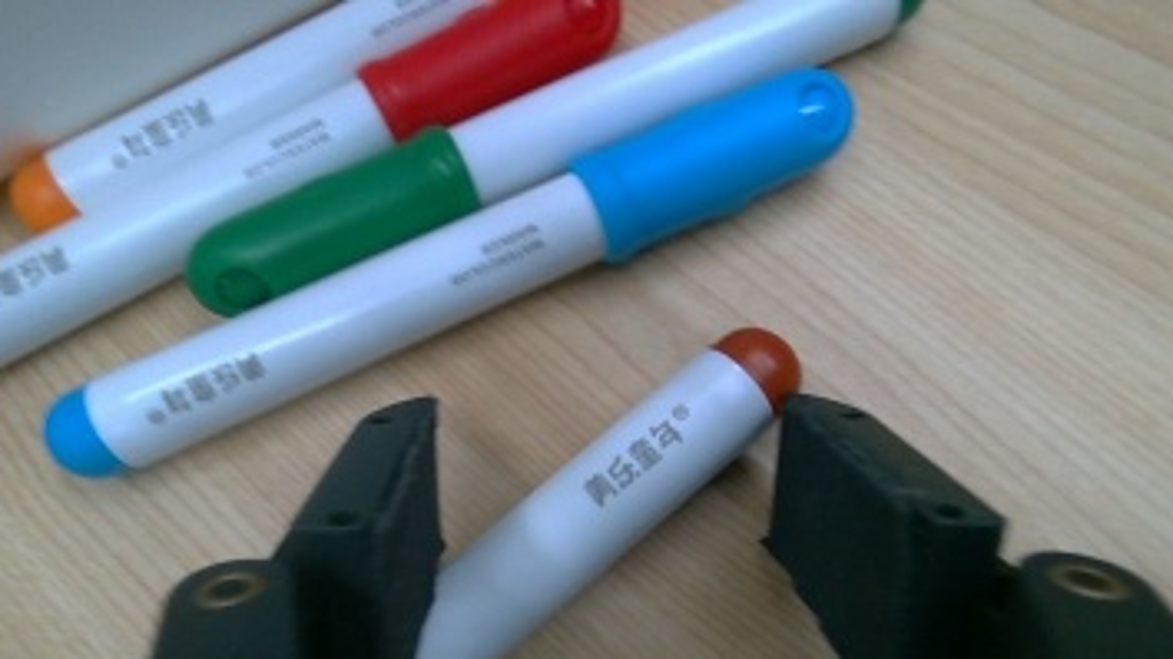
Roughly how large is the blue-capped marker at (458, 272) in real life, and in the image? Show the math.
True span ~ 13.1 cm
Endpoints: (55, 452), (848, 100)
Apparent span = sqrt((848 - 55)**2 + (452 - 100)**2) = 868 px
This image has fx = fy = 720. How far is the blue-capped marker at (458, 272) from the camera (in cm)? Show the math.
Distance from the camera = focal length * true span / apparent span = 720 * 13.1 / 868 = 10.9 cm
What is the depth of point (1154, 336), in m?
0.11
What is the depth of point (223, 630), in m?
0.06
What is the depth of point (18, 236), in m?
0.13
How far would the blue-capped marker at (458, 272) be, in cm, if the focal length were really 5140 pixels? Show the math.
Distance from the camera = focal length * true span / apparent span = 5140 * 13.1 / 868 = 77.6 cm
